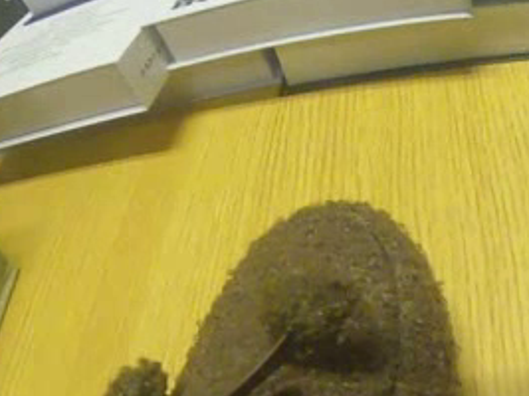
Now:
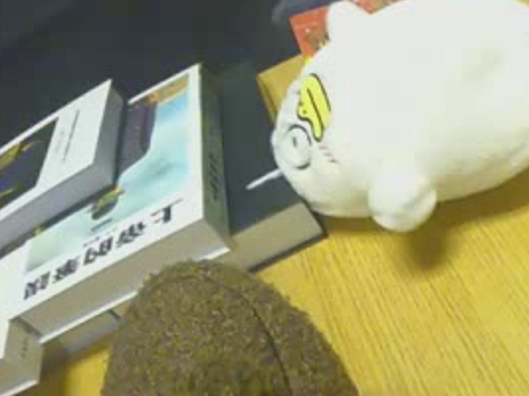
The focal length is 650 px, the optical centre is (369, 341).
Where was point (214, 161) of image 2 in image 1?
out of view
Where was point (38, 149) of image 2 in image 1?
out of view
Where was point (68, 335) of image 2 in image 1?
[206, 67]
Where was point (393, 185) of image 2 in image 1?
out of view
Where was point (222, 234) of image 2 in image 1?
out of view
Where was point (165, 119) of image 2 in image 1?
out of view
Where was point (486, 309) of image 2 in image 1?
out of view
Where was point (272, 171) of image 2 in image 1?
out of view
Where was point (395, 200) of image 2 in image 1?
out of view
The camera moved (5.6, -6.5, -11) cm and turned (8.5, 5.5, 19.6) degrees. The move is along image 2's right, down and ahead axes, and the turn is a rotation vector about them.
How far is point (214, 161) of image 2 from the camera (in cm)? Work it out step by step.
Match in image 1: out of view, so can't triangulate
Depth by eye ≈ 44.4 cm
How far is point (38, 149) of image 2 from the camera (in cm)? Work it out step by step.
Match in image 1: out of view, so can't triangulate
Depth by eye ≈ 49.0 cm
